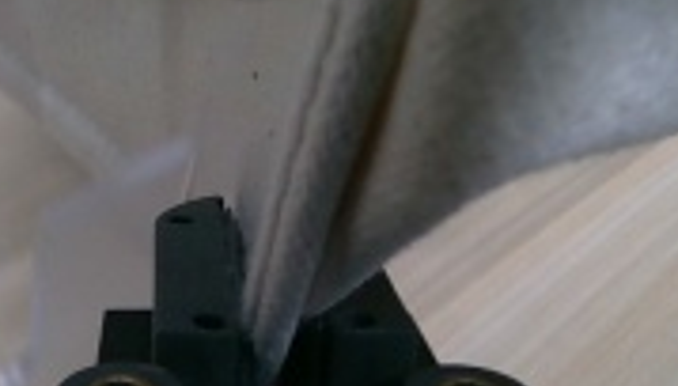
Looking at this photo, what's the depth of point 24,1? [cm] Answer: Approx. 15.8 centimeters
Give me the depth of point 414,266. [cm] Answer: Approx. 21.5 centimeters
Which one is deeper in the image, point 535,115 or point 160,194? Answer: Point 160,194
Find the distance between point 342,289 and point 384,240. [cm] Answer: Approx. 0.8 centimeters
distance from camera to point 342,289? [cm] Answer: Approx. 9.2 centimeters
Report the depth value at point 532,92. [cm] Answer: Approx. 7.8 centimeters
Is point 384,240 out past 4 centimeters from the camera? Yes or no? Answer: Yes
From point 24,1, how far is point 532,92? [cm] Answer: Approx. 11.6 centimeters
